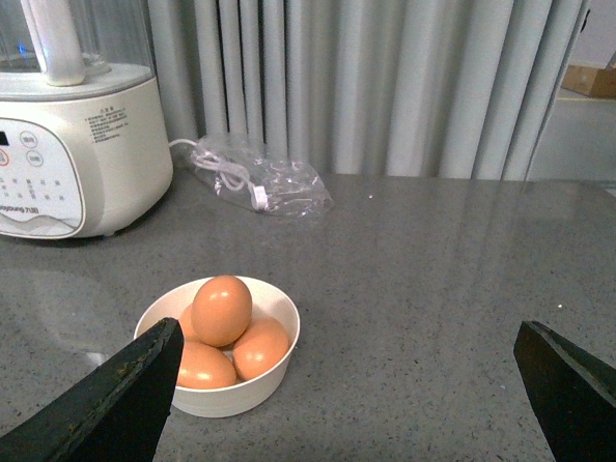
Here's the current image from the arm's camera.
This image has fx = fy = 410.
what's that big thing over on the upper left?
a white kitchen appliance

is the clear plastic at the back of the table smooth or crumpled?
it's crumpled.

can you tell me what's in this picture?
a white bowl of brown eggs sits on a dark speckled table, with a white appliance and some clear plastic behind it and two dark gripper fingers at the bottom edges.

Roughly how much farther back than pixel (259,384) is pixel (583,194)? Reply in plain English.
The front-to-back separation from pixel (259,384) back to pixel (583,194) is 36.4 centimeters.

